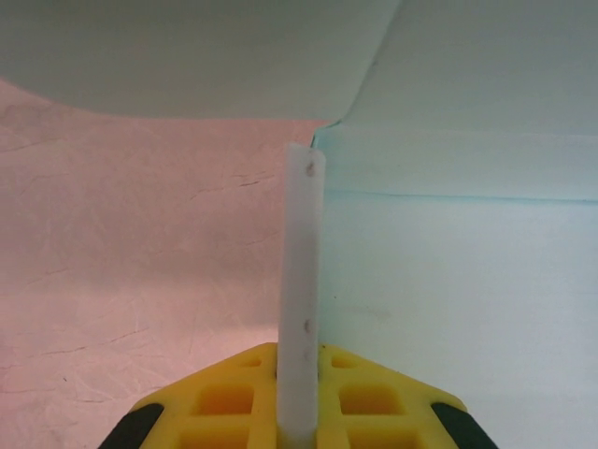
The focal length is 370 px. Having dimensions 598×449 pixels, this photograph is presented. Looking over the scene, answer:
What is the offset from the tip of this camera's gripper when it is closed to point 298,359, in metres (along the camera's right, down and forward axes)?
(0.000, -0.013, -0.031)

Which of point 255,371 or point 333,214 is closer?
point 255,371

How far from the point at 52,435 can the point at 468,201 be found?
0.706 feet

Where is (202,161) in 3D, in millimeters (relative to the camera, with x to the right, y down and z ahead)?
(-42, -30, 169)

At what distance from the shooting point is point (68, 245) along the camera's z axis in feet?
0.520

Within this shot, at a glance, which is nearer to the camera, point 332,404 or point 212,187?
point 332,404

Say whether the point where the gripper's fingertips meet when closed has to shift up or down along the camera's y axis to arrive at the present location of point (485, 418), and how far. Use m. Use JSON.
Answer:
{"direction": "down", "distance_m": 0.058}

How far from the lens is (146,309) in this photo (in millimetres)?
162

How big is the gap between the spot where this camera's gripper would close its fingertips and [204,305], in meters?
0.084

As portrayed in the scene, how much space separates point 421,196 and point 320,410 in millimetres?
140

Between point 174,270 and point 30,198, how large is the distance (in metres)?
0.069

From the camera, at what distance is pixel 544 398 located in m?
0.178

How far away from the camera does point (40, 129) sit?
0.523 feet

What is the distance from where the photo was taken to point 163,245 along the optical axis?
165 mm

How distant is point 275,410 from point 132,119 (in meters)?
0.149

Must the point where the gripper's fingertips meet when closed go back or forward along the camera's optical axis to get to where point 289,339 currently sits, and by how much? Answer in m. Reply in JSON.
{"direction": "back", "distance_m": 0.031}

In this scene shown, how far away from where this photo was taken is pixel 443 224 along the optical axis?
18.0cm

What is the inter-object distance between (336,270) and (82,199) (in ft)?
0.389

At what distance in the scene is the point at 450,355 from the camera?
0.176m

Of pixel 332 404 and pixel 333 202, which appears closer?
pixel 332 404

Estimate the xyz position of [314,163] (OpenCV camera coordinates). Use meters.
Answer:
(0.004, -0.011, 0.066)

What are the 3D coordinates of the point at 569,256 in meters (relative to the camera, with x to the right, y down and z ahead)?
(0.139, 0.016, 0.183)

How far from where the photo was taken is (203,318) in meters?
0.165

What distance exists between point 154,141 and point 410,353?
15.5 centimetres

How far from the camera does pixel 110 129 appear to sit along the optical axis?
0.164 metres
